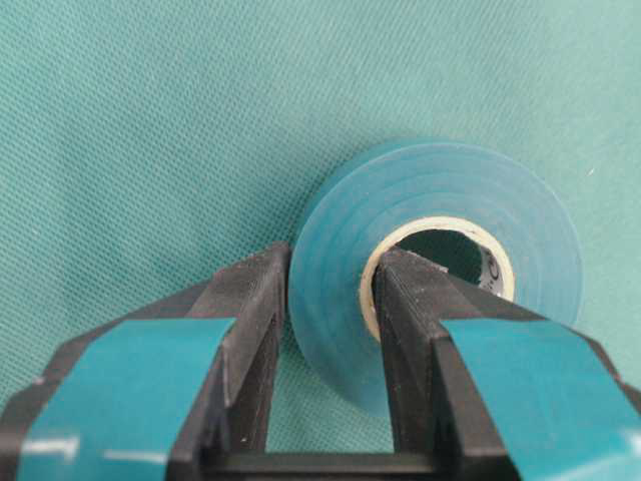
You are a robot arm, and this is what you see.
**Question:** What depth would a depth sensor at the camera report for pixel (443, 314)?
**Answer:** 4.2 in

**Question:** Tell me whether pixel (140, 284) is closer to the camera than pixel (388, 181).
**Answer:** no

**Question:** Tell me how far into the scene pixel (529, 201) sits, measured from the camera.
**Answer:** 5.7 in

